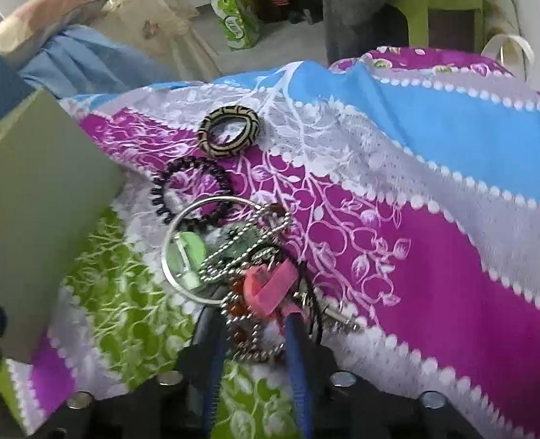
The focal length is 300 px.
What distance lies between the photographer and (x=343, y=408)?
0.066 metres

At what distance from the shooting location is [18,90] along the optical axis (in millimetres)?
309

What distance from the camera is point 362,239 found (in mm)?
153

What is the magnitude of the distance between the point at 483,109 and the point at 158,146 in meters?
0.245

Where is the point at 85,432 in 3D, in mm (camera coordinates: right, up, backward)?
(-42, -49, -46)

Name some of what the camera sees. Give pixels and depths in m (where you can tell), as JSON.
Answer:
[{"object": "patterned cloth", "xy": [449, 261], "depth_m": 0.117}, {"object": "box wall", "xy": [34, 192], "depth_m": 0.154}, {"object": "black coil band", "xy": [191, 192]}, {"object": "patterned bangle", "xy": [230, 130]}, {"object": "metal ring", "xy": [200, 251]}, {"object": "ball chain", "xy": [254, 344]}]

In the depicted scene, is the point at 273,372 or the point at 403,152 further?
the point at 403,152

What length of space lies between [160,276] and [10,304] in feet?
0.385

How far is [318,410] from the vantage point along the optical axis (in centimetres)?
6.6

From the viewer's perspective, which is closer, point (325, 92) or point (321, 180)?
point (321, 180)

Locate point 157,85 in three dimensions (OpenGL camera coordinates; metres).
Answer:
(-0.137, 0.172, -0.333)

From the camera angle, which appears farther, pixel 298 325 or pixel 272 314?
pixel 272 314

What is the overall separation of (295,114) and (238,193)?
0.246ft

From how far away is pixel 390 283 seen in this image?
0.442 ft

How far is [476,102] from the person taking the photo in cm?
15.4

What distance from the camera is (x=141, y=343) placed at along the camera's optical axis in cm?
14.3

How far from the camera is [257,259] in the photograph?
15.0 cm

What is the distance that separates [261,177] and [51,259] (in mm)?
161
